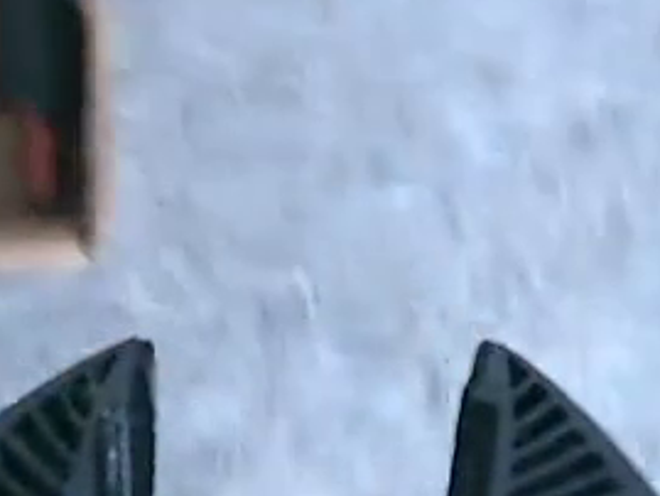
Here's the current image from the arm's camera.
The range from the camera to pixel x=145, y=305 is 22 centimeters.
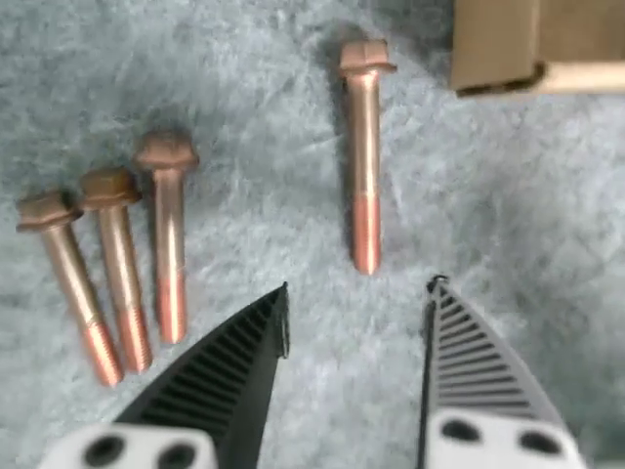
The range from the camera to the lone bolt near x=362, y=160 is 14 centimeters.
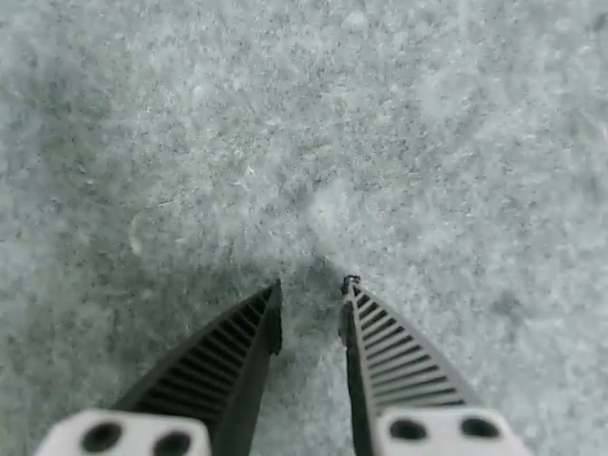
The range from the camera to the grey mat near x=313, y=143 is 14 centimeters.
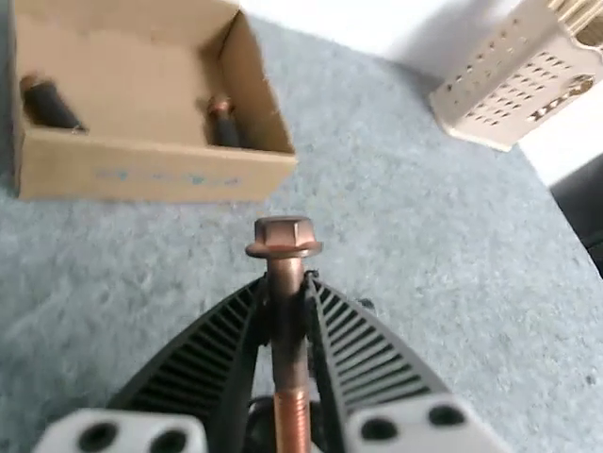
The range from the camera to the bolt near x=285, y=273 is 11 centimeters.
